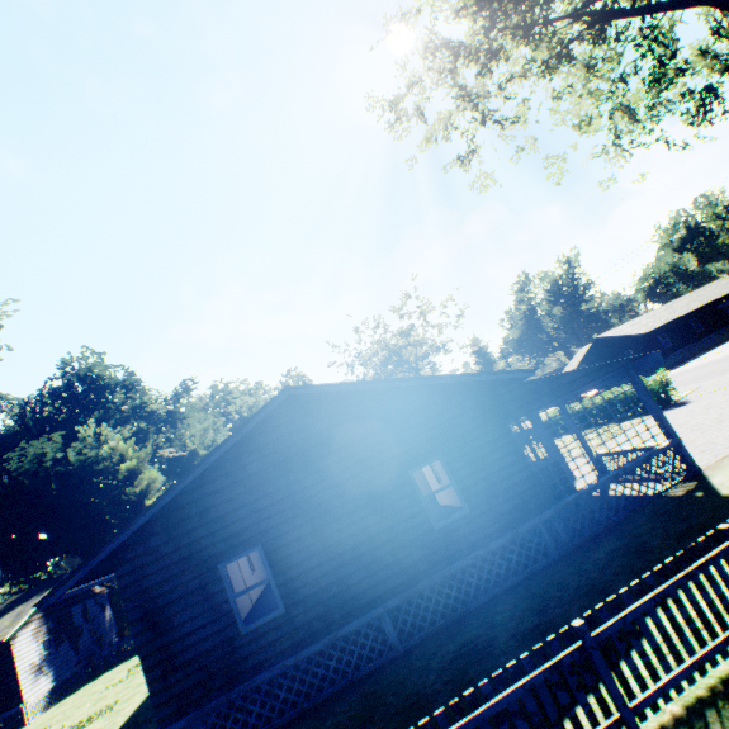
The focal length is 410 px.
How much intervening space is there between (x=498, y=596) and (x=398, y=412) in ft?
16.5

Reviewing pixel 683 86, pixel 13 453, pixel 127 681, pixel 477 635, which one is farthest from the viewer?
pixel 13 453

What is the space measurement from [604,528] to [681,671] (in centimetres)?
638

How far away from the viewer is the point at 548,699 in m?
4.61

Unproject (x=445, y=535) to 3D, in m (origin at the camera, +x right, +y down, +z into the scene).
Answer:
(2.05, 4.32, 10.12)

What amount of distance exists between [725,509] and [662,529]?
1291 millimetres

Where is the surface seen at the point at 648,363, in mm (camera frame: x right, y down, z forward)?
(8502, -11, 11982)

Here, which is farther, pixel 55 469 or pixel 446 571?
pixel 55 469

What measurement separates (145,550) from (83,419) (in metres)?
46.9

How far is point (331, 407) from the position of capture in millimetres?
10846

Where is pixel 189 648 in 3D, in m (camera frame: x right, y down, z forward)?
(-3.84, 6.26, 8.94)

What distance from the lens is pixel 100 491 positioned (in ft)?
129

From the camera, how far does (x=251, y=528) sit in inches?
385

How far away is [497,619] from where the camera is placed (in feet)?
28.4

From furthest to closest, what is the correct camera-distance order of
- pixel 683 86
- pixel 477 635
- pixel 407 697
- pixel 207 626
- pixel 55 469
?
pixel 55 469 > pixel 683 86 > pixel 207 626 > pixel 477 635 > pixel 407 697

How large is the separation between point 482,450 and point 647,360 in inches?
233

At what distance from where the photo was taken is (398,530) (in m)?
10.1

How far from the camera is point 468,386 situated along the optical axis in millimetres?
11382

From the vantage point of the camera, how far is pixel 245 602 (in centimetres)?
1705

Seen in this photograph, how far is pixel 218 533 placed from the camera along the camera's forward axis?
968cm

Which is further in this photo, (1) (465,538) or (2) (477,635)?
(1) (465,538)

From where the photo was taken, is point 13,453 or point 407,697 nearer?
point 407,697

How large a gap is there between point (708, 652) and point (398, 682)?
18.3 ft
